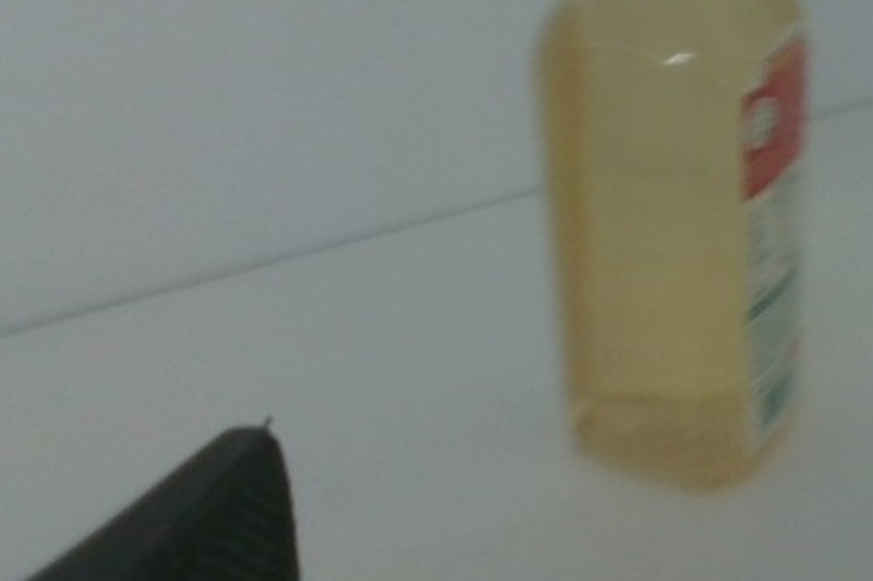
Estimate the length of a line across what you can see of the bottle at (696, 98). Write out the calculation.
Real size ≈ 6.6 cm
Opposite edges: (541, 98), (806, 98)
Size in pixels = 806 − 541 = 265 px
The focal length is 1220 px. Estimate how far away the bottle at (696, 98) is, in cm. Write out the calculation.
Distance from the camera = focal length × real size ÷ size in pixels = 1220 × 6.6 ÷ 265 = 30.4 cm
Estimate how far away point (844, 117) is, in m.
0.553
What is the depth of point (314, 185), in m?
0.463
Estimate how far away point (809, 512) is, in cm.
33.7
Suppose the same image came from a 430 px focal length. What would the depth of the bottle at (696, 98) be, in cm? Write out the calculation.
Distance from the camera = focal length × real size ÷ size in pixels = 430 × 6.6 ÷ 265 = 10.7 cm
